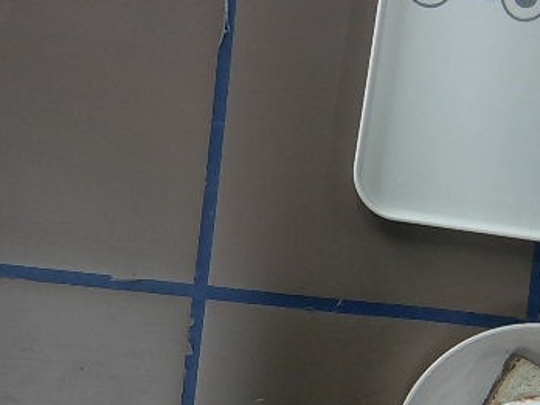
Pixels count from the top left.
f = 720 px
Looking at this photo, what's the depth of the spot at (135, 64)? 0.520 m, roughly.
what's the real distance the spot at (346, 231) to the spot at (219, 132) Straight line: 0.116 m.
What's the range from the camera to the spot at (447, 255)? Estimated at 0.523 m.
